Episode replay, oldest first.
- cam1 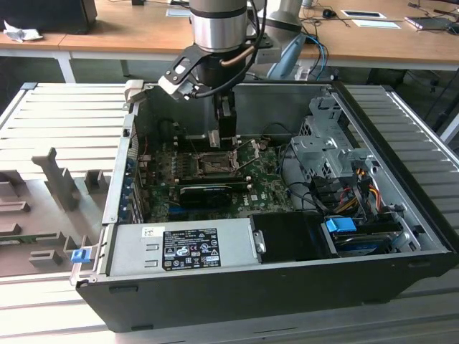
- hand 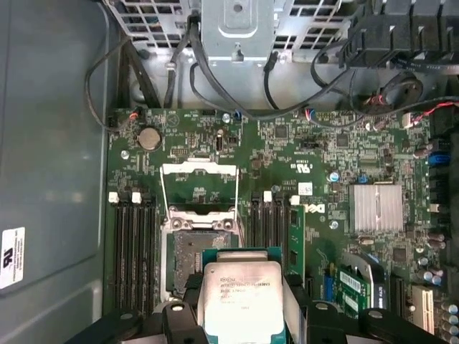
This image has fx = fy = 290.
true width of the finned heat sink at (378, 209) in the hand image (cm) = 4.7
